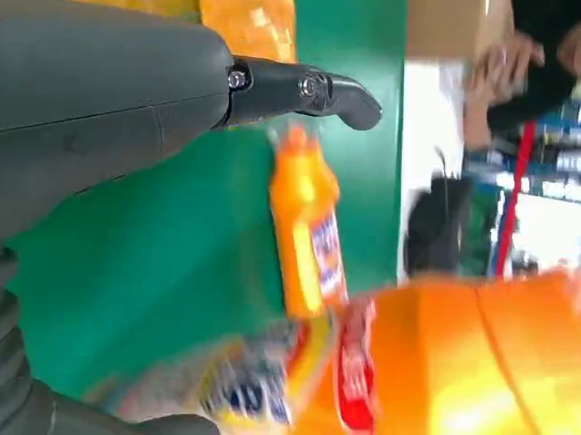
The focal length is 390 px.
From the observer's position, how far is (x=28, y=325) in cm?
25.3

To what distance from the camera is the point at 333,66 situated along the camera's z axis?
49.8cm

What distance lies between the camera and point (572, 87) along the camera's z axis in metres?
1.108

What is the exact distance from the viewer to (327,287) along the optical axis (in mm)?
466

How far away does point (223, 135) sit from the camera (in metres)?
0.368

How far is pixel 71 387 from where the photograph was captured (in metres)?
0.287

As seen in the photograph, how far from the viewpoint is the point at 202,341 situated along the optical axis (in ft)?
1.313

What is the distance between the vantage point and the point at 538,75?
1.129 m
